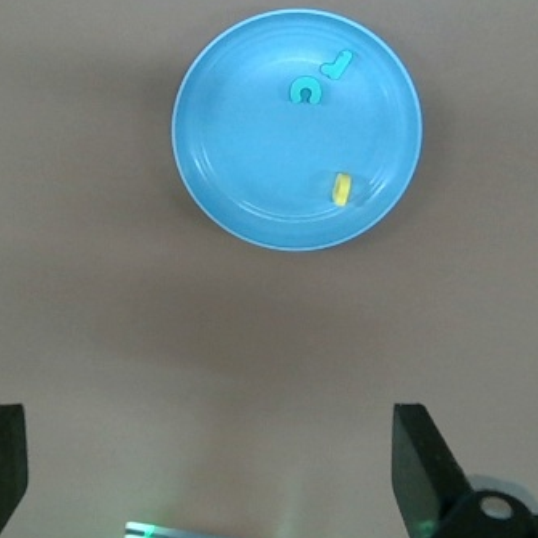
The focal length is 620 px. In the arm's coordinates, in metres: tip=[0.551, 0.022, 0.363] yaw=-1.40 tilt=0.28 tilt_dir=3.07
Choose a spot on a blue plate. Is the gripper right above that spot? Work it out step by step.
Blue plate: at (299, 129)
Where the gripper would land: (267, 100)
Offset right in the image ≈ 0.026 m
Offset up in the image ≈ -0.024 m
Image right, in the arm's axes = (cos(yaw), sin(yaw)) = (cos(-1.40), sin(-1.40)) = (0.170, -0.985)
Image up, in the arm's axes = (-sin(yaw), cos(yaw)) = (0.985, 0.170)
Move = offset right × image right + offset up × image up = 0.026 × (0.170, -0.985) + (-0.024) × (0.985, 0.170) = (-0.019, -0.030) m
Target = tip + move = (0.551, 0.022) + (-0.019, -0.030) = (0.532, -0.008) m
Distance to move = √((-0.019)² + (-0.030)²) = 0.036 m
Lined up (within 0.02 m)? 0.036 ≥ 0.02, so no
